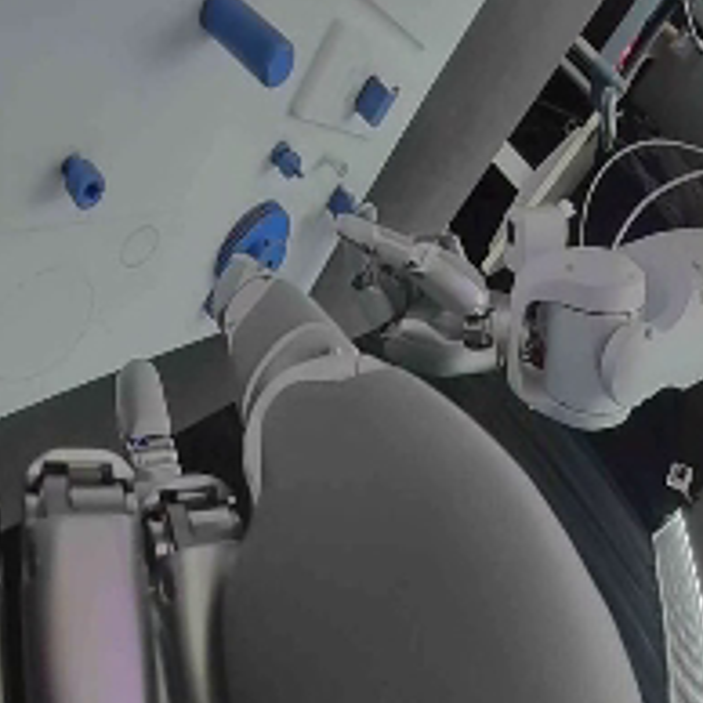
> How far back from the lens is the point at column 63, row 248?
approx. 189 mm
> Estimate the camera's range to the point at column 610, row 85.
approx. 1319 mm
> Depth check: which is nearer the camera, the point at column 538, row 48 or the point at column 179, row 121?
the point at column 179, row 121
